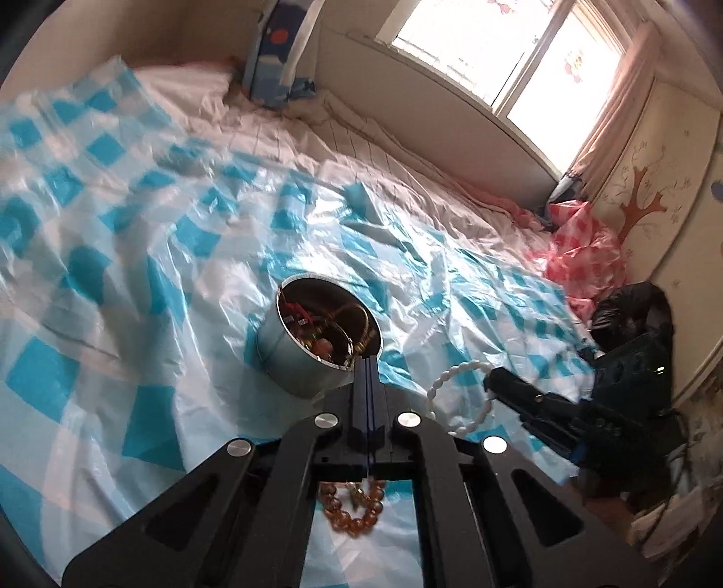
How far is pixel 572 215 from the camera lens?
100.1 centimetres

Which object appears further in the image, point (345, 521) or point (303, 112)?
point (303, 112)

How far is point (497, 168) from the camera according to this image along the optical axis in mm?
1107

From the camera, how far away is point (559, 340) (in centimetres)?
52.7

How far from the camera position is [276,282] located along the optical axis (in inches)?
10.95

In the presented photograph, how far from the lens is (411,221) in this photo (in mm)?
604

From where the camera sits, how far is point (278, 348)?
0.646ft

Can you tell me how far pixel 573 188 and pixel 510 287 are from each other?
3.179ft

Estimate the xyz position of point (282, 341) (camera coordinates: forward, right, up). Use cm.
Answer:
(19.3, -5.5, -3.4)

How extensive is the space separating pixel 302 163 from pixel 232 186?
22.8 centimetres

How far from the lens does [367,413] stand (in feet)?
0.28

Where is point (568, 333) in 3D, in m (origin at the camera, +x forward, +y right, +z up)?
(0.586, 0.559, -0.103)

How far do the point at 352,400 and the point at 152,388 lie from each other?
148mm

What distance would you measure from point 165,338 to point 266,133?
0.64 metres

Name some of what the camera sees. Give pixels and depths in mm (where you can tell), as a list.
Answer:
- white bead bracelet (457, 394)
- checked plastic sheet (135, 317): 162 mm

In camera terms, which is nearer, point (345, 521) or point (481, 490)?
point (481, 490)

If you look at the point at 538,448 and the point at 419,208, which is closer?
the point at 538,448

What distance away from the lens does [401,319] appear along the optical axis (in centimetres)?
34.8
